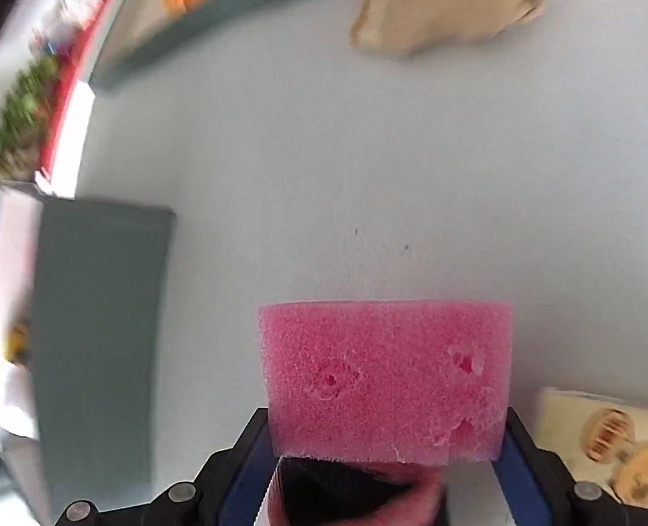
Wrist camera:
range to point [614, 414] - 8.9 centimeters.
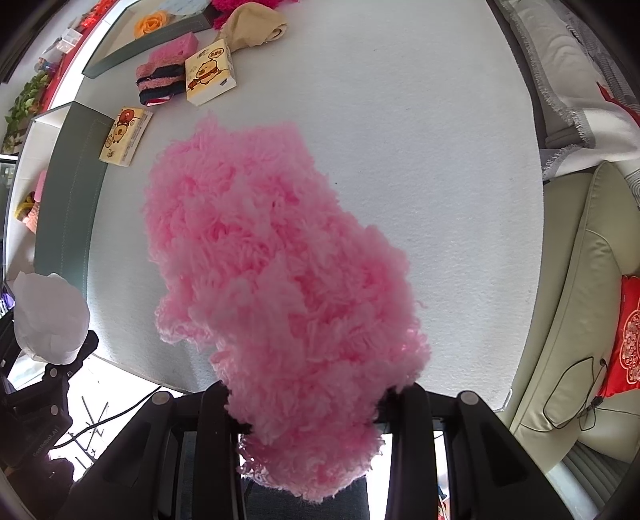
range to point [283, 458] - 6.6 centimeters.
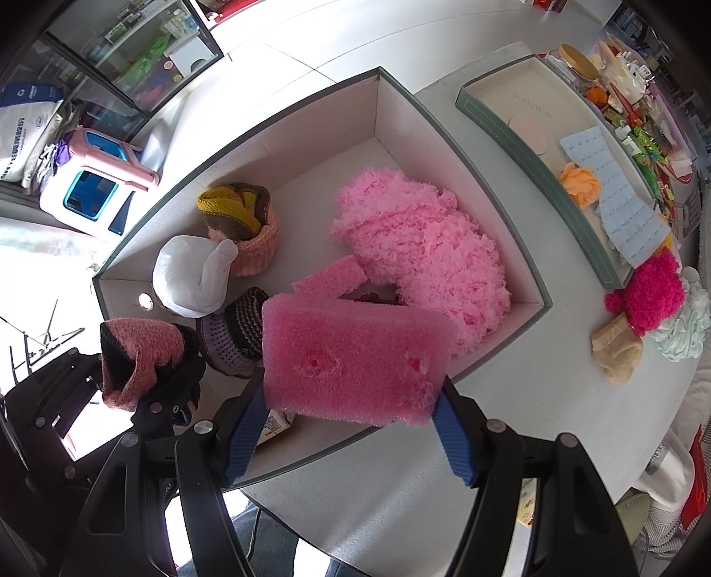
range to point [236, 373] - 21.4 centimeters.
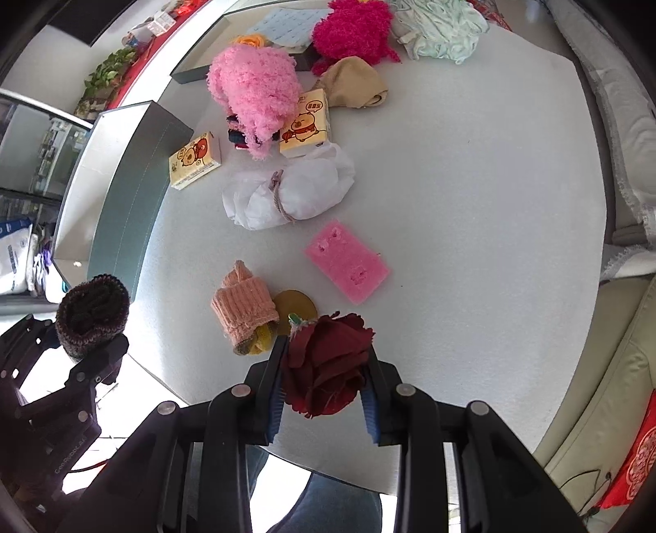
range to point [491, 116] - 20.2 centimeters.
